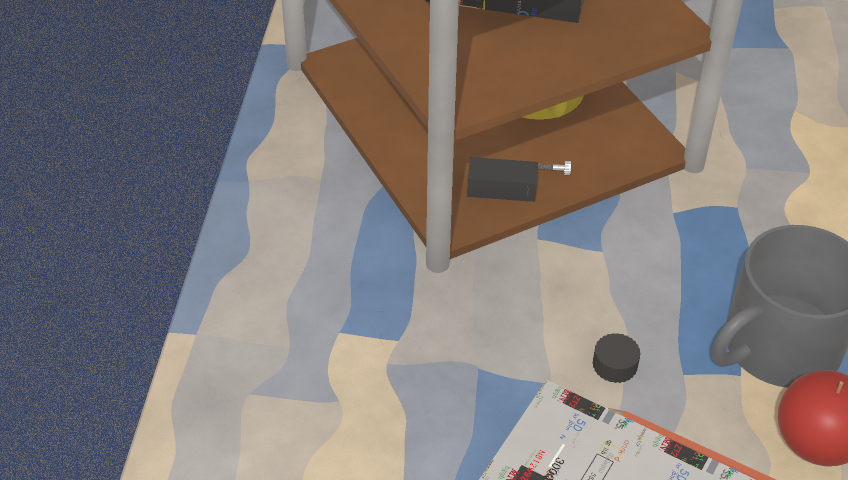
1. Give the 3D distance separating the mug at 798,285 and the cap at 616,358. Give it in mm. Roughly is fine.
165
2. Quick one: depth of the cap at 616,358? Give it in mm. Roughly is fine.
977
3. How far away does the mug at 798,285 sit from the point where this was shot? Give it in mm. Roughly is fine.
1024
4. For the log: distance between pixel 595,21 and the block at 502,179? Give it in mm. Roughly is fine.
149
